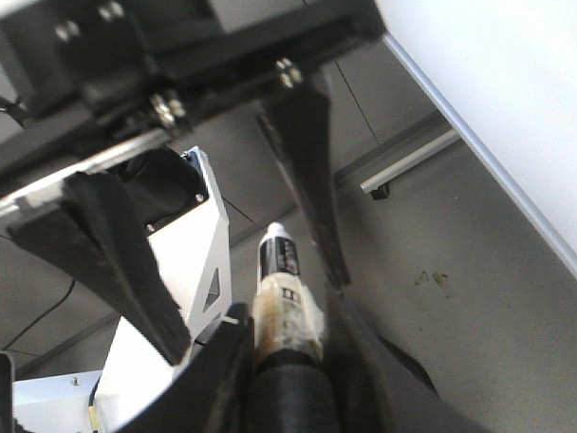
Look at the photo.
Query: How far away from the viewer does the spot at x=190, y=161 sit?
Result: About 55.5 centimeters.
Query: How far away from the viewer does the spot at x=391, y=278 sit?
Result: About 115.9 centimeters.
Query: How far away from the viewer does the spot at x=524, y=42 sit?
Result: About 41.3 centimeters.
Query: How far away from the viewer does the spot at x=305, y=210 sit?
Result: About 17.3 centimeters.
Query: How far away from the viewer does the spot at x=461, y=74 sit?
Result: About 50.0 centimeters.
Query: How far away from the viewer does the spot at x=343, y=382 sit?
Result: About 7.8 centimeters.
